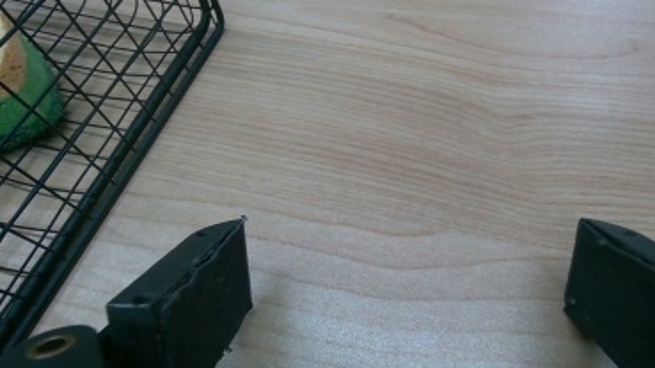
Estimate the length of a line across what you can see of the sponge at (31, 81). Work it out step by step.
Actual size ≈ 3.0 cm
Edges: (31, 45), (31, 139)
Size in pixels = 139 - 45 = 94 px
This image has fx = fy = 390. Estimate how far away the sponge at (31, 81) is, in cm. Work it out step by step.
Distance = focal length · actual size / size in pixels = 390 · 3.0 / 94 = 12.4 cm
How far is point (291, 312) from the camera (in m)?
0.101
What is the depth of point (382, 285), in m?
0.103
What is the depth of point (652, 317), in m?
0.064
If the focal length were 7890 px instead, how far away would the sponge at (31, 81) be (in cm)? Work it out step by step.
Distance = focal length · actual size / size in pixels = 7890 · 3.0 / 94 = 251.8 cm
